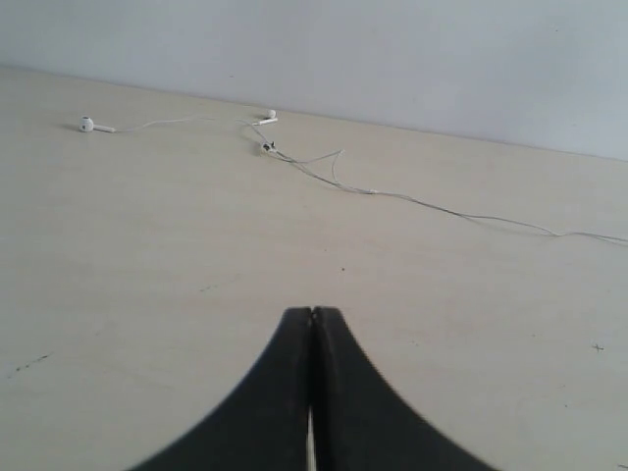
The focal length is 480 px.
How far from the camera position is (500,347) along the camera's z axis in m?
0.373

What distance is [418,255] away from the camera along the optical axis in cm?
45.1

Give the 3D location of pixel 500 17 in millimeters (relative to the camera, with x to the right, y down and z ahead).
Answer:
(231, -241, 599)

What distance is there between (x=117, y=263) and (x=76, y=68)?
377 millimetres

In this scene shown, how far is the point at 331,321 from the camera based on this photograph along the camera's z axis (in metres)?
0.109

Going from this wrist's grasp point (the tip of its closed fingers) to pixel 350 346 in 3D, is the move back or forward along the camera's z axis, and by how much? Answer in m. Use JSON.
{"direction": "back", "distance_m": 0.024}

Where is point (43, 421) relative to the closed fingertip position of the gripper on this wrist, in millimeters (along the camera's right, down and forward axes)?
(-148, 81, 146)

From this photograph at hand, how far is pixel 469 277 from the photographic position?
17.21 inches

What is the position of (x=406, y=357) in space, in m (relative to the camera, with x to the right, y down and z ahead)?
(0.068, 0.103, 0.348)

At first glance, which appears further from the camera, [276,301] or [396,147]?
[396,147]

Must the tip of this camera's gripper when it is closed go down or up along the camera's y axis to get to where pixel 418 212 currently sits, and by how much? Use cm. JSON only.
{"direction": "up", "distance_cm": 3.3}

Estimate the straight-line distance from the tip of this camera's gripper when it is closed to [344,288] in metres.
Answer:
0.279

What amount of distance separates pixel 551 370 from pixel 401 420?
34.7cm

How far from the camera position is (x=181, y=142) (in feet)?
1.788

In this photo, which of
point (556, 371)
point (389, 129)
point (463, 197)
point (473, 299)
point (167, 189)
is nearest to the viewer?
point (556, 371)

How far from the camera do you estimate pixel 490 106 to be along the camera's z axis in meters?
0.676

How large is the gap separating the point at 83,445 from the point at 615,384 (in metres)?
0.364

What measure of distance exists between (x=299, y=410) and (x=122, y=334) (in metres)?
0.281

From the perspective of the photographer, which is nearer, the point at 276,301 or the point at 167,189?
the point at 276,301

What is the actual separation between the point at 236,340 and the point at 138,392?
70 mm

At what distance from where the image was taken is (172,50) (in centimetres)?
61.8

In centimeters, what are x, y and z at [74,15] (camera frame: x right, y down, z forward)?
(-28.8, -23.9, 58.8)

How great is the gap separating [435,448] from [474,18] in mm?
627

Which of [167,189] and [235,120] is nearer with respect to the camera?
[167,189]

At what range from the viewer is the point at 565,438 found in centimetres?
31.8

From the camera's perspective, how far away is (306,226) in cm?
45.7

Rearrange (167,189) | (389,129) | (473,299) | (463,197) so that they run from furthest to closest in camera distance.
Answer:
(389,129)
(463,197)
(167,189)
(473,299)
